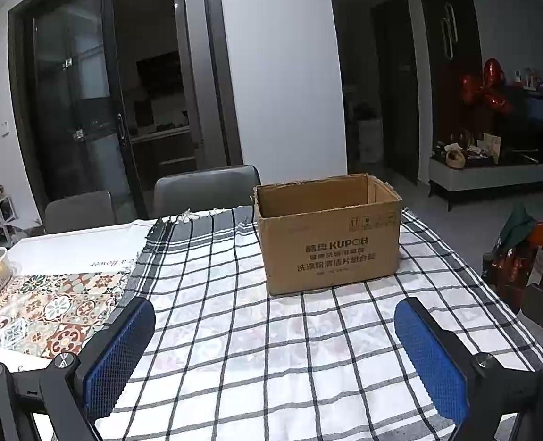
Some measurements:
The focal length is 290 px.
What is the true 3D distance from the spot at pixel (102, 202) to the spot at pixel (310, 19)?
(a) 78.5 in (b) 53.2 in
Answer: b
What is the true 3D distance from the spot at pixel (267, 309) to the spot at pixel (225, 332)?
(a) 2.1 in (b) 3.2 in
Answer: b
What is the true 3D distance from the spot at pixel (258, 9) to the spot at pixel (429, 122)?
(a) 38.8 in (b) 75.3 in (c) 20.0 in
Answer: b
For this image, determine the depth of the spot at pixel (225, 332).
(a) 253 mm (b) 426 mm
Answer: b
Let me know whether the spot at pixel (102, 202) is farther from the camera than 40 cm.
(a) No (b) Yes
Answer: b
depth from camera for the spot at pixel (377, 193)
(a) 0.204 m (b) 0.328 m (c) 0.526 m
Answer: c
